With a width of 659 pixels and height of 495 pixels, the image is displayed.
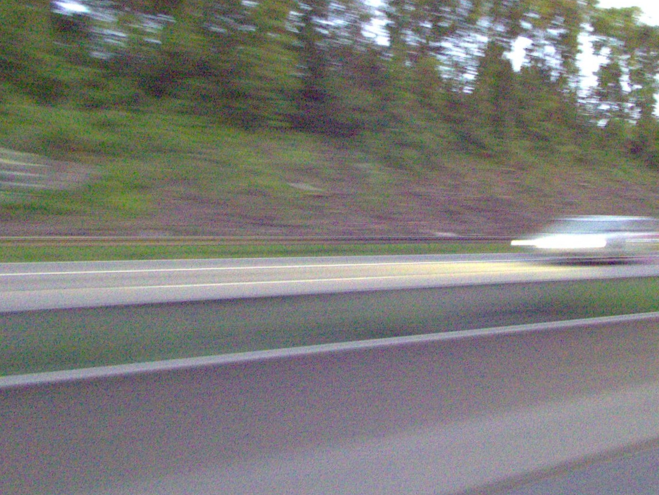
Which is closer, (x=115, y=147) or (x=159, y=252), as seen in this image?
(x=159, y=252)

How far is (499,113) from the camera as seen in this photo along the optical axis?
67.9m

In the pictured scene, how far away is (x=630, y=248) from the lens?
19.5 m

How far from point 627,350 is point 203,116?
45.2m

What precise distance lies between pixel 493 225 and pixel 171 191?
2241 cm

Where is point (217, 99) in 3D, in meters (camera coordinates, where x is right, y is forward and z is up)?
(-10.31, 52.89, 13.26)

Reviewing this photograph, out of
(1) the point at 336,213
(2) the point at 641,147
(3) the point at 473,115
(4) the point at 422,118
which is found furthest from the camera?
(2) the point at 641,147

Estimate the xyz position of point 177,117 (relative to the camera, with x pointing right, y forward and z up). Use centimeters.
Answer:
(-1133, 4302, 941)

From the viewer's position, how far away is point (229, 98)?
46.2 m

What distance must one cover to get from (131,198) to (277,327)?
2874 centimetres

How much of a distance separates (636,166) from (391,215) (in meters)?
44.9

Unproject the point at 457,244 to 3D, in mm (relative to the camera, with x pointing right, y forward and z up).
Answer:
(6825, 28927, 142)

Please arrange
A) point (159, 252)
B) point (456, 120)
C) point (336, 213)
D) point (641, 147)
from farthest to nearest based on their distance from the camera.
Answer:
1. point (641, 147)
2. point (456, 120)
3. point (336, 213)
4. point (159, 252)

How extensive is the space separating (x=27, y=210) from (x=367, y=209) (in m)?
19.4

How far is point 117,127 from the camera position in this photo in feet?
134

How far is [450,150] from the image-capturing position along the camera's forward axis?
57075 millimetres

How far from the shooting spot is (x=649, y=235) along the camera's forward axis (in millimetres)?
19936

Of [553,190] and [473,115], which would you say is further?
[473,115]

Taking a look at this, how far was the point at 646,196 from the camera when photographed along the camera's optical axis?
57022mm

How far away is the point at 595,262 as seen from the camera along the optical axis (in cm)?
1936

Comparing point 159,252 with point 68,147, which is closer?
point 159,252

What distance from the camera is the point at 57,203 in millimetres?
29164

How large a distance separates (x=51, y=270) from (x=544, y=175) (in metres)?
48.9
